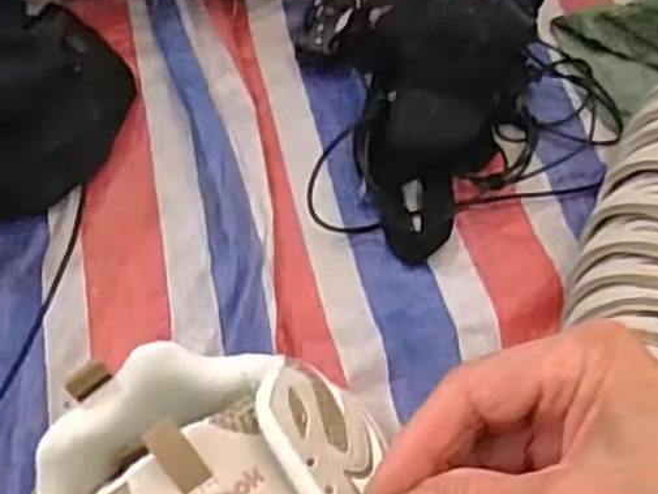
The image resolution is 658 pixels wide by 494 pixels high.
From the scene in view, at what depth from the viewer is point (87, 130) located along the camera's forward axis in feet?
2.877

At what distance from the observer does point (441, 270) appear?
0.866 meters

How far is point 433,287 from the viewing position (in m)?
0.853

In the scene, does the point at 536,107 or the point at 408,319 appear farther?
the point at 536,107

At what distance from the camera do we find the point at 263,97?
0.977m

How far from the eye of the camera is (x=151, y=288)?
855 millimetres

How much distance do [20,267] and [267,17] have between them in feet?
1.339

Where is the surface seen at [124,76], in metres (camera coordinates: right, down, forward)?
(-0.211, -0.177, 0.899)

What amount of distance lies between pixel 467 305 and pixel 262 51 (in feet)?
1.302

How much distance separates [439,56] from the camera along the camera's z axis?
0.933 meters

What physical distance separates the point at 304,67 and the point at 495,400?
791mm

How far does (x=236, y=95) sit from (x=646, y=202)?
1.511 feet

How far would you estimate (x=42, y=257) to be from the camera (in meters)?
0.883

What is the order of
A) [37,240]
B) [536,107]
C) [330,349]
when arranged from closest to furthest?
[330,349]
[37,240]
[536,107]

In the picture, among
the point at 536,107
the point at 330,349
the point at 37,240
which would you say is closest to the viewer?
the point at 330,349

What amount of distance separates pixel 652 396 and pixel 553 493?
4.0cm

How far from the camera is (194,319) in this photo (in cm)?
82.2

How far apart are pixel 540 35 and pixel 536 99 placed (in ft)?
0.320

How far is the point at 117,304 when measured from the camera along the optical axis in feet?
2.776

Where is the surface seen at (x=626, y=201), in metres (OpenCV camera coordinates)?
(0.279, -0.043, 0.780)

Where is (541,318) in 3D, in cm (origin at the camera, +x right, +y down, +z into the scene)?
(21.0, 7.1, 82.9)

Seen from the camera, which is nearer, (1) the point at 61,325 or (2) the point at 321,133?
(1) the point at 61,325
